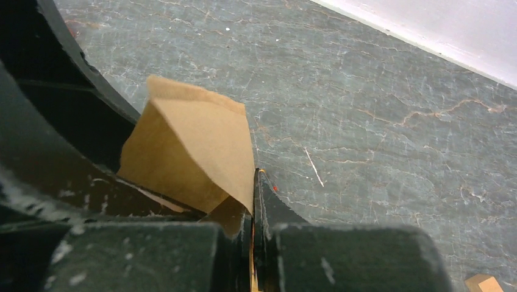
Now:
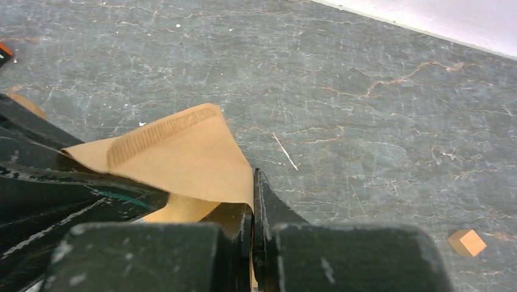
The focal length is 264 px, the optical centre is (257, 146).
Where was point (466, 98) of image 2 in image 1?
[505, 142]
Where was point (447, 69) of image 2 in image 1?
[489, 109]
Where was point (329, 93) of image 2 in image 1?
[365, 116]
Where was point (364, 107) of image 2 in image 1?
[397, 135]
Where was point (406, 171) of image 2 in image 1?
[432, 206]
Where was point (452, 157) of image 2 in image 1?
[481, 200]
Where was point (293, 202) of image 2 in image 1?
[315, 217]
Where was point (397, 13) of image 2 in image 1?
[444, 46]
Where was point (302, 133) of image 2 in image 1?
[332, 151]
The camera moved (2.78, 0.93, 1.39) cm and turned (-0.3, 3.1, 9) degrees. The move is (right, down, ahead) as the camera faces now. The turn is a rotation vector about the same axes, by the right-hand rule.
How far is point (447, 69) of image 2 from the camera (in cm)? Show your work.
In image 1: (489, 109)
Lens distortion: small
Without the rotation = (489, 109) rotated by (0.3, -3.1, -9) degrees = (457, 76)
Shift in x = 457 - 447 = 10 px
Pixels from centre = 457 - 257 = 200 px
Depth = (focal length * move right - pixels from centre * move ahead) / shift = (264 * 2.78 - 200 * 1.39) / 10 = (733.92 - 278) / 10 = 455.92 / 10 = 45.6 cm
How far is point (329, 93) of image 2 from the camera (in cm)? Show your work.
In image 1: (365, 116)
Lens distortion: small
Without the rotation = (365, 116) rotated by (0.3, -3.1, -9) degrees = (343, 100)
Shift in x = 343 - 329 = 14 px
Pixels from centre = 343 - 257 = 86 px
Depth = (focal length * move right - pixels from centre * move ahead) / shift = (264 * 2.78 - 86 * 1.39) / 14 = (733.92 - 119.54) / 14 = 614.38 / 14 = 43.9 cm
